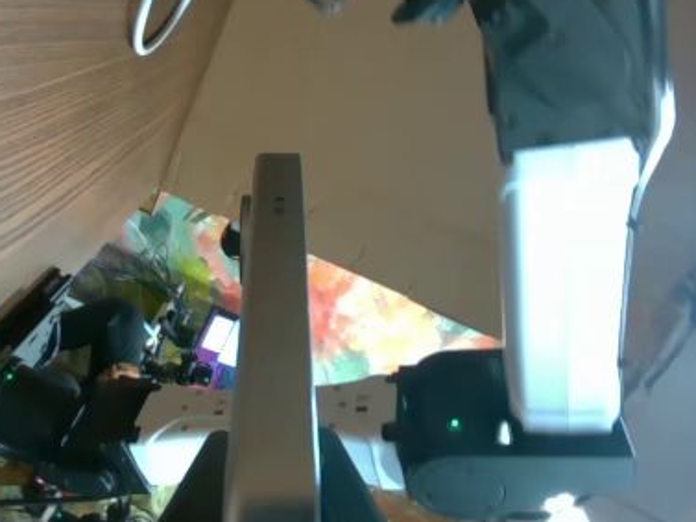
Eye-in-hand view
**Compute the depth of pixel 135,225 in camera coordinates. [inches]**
Its depth is about 95.6 inches.

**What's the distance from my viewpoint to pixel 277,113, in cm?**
About 86.9 centimeters.

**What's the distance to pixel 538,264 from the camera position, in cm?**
It's 29.5 centimeters away.

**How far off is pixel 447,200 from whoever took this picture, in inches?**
About 36.5 inches from the camera.

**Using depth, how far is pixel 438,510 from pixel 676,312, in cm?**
approx 276.6 centimeters

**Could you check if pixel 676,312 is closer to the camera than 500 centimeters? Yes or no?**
Yes.

